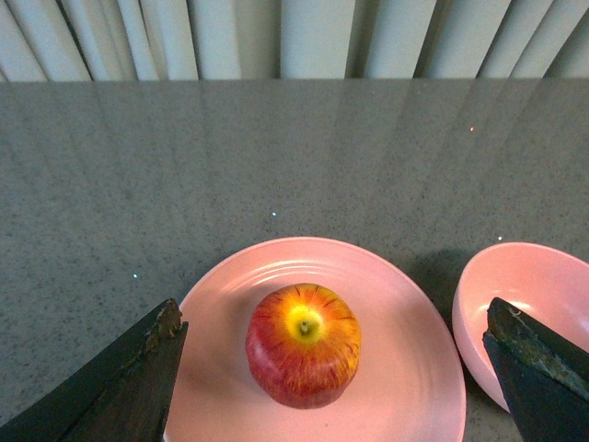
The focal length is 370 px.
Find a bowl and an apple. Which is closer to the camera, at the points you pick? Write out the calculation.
Bowl: at (538, 278), depth ≈ 28.8 cm
Apple: at (304, 336), depth ≈ 20.7 cm
Compare the depths: 20.7 < 28.8
Closer to the camera: apple
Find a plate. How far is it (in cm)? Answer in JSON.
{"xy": [406, 395], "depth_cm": 24.9}
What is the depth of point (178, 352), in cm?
9.6
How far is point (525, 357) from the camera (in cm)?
8.3
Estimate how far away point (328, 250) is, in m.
0.301
